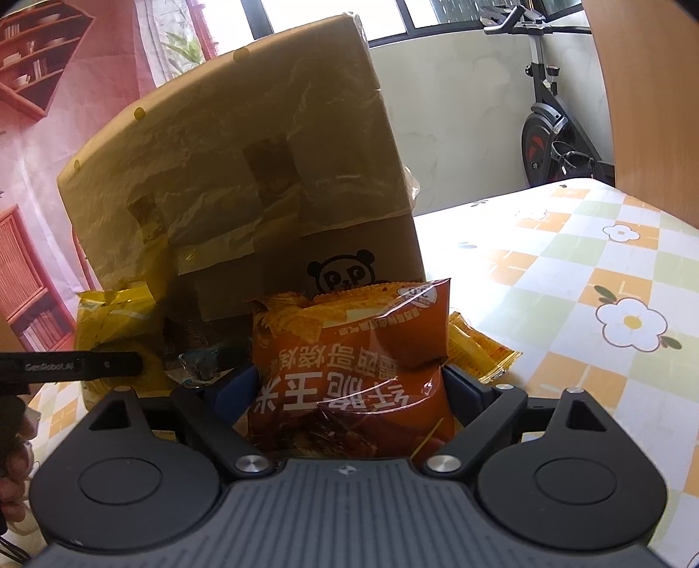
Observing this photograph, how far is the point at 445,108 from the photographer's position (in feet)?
4.396

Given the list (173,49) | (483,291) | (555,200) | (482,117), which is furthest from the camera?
(482,117)

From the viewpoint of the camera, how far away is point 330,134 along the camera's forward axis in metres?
0.174

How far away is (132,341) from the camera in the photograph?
221mm

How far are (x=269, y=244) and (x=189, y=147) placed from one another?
0.286ft

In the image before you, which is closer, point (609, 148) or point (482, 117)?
point (609, 148)

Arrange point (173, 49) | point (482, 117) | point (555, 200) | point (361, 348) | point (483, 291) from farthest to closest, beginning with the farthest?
point (482, 117) > point (173, 49) > point (555, 200) > point (483, 291) > point (361, 348)

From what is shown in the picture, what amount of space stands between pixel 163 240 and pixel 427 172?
1.506 metres

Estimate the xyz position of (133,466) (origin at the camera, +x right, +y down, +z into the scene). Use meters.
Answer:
(-0.042, 0.035, 0.047)

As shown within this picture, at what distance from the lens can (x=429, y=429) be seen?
107 mm

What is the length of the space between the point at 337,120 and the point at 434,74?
149.4 cm

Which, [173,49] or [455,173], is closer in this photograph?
[173,49]

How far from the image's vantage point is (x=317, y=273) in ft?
0.727

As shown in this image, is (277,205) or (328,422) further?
(277,205)

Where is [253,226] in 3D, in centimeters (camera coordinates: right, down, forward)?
(-6.2, -4.3, 20.6)

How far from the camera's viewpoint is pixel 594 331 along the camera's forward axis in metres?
0.163

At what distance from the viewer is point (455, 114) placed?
1347mm

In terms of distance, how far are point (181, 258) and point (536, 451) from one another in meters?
0.243

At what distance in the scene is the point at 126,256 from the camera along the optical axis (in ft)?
0.764

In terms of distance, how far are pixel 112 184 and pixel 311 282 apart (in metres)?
0.181

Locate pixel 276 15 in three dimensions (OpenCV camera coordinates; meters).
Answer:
(-0.383, -1.493, 1.267)

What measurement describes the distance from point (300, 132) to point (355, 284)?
0.106 metres

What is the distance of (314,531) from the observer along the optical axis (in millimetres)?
40
